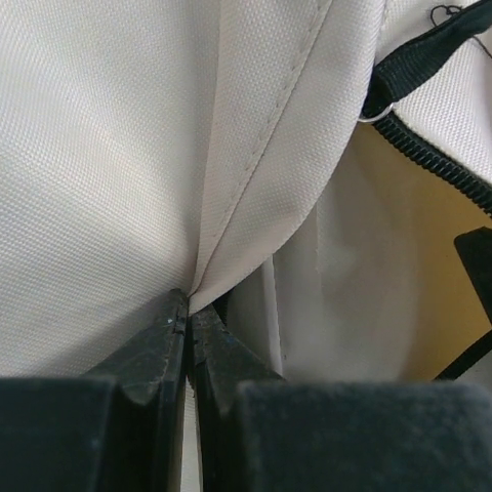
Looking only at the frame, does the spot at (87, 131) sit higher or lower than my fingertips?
higher
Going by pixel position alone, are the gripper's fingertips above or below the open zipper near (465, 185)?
below
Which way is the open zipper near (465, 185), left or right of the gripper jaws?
right
